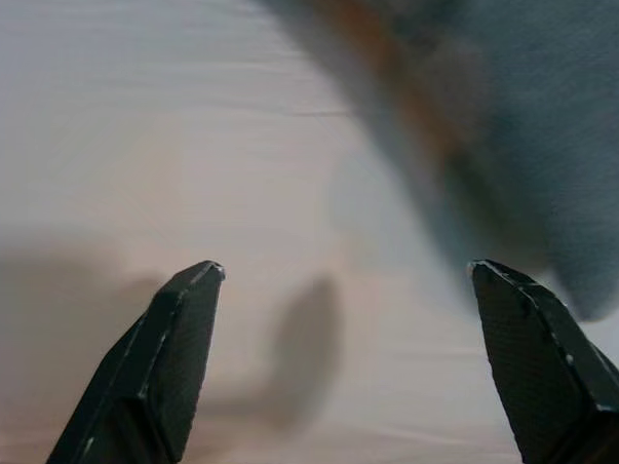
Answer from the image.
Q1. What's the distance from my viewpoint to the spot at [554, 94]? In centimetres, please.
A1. 11.8 cm

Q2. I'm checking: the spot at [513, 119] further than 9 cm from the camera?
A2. Yes

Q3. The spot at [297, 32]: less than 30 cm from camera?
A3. Yes

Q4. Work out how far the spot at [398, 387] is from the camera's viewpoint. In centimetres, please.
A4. 14.6 cm

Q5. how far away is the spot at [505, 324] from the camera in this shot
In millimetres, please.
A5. 88 mm

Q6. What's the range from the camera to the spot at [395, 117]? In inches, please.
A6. 7.2 in

